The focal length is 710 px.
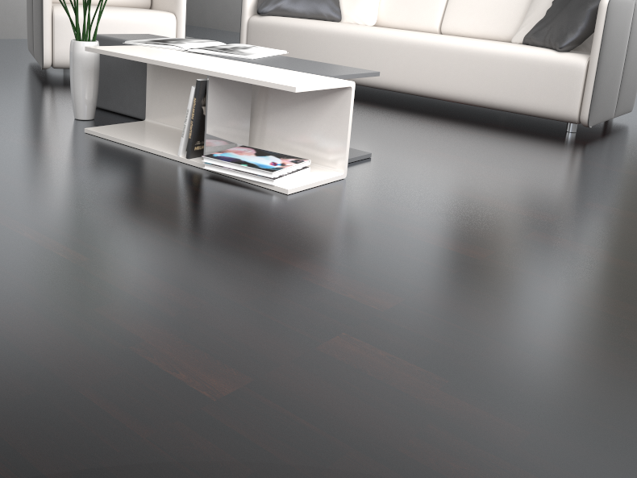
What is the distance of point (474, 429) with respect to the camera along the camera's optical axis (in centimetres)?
105

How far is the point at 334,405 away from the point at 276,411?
87 mm

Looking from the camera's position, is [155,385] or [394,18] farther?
[394,18]

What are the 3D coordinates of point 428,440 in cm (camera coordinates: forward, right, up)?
(102, 15, -28)

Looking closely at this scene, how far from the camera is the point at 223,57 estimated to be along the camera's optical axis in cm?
251

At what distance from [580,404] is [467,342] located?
0.74 ft

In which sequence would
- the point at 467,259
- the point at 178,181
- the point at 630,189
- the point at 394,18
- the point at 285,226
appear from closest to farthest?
the point at 467,259
the point at 285,226
the point at 178,181
the point at 630,189
the point at 394,18

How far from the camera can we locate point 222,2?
25.7 ft

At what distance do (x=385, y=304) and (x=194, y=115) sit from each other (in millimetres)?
1081

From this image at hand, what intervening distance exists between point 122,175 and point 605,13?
2277 mm

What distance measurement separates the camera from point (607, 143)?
3.24 metres

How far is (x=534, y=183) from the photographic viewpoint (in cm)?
242

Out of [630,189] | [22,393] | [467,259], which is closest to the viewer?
[22,393]

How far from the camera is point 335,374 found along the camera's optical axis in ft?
3.81

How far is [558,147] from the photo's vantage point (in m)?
3.05

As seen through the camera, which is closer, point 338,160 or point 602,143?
point 338,160

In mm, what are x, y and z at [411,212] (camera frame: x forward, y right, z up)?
(1996, 261, 76)

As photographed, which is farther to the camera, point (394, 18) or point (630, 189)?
point (394, 18)

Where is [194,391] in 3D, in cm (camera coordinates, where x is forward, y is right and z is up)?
(108, -18, -22)

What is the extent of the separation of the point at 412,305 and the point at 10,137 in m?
1.67

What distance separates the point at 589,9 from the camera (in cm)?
323

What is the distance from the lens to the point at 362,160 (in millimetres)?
2523

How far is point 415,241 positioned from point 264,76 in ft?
2.37
